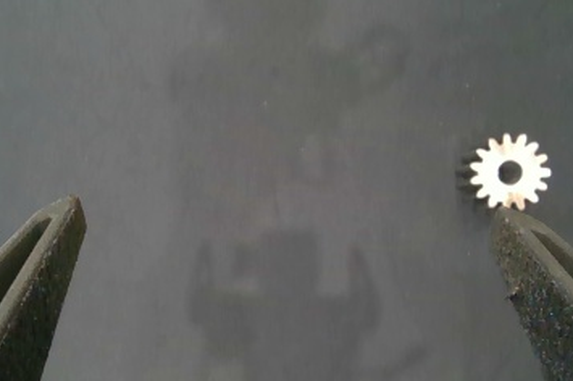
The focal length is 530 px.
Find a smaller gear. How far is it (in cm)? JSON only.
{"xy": [510, 171], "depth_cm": 35.6}
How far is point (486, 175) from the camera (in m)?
0.346
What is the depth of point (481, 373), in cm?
37.6
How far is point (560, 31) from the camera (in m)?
0.361
